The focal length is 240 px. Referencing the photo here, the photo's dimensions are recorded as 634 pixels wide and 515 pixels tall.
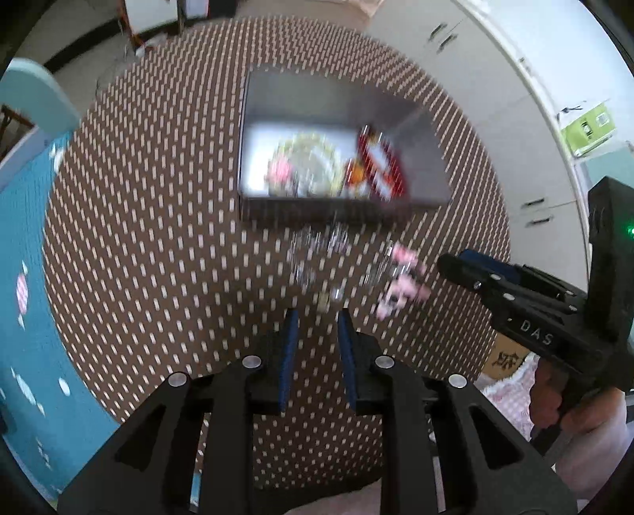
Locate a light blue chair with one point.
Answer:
[36,99]

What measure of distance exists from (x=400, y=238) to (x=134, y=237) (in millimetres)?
289

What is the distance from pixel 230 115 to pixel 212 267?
6.67 inches

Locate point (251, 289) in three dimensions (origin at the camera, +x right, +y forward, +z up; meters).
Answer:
(-0.063, 0.229, -0.026)

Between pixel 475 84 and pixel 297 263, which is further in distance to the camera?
pixel 475 84

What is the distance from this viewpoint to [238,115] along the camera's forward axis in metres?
0.237

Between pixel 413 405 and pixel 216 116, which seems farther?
pixel 216 116

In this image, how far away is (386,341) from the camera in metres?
0.268

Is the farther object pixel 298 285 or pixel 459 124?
pixel 459 124

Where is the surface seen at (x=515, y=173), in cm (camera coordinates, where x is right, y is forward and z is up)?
(71.4, 66.1, 32.1)

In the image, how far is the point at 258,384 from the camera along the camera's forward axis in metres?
0.078

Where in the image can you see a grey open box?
(420, 159)

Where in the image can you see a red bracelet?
(380, 163)

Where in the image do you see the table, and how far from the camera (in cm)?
(159, 238), 20.4 cm

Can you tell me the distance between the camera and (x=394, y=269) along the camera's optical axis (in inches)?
10.99

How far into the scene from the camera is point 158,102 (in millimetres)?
206

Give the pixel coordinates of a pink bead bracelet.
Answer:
(404, 281)

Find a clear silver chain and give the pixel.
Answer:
(317,248)

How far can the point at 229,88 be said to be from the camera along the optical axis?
23.3cm

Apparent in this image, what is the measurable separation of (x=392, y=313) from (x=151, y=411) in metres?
0.258

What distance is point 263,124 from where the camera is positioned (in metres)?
0.247

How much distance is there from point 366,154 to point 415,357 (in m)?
0.255

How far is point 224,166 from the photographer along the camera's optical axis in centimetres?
22.9
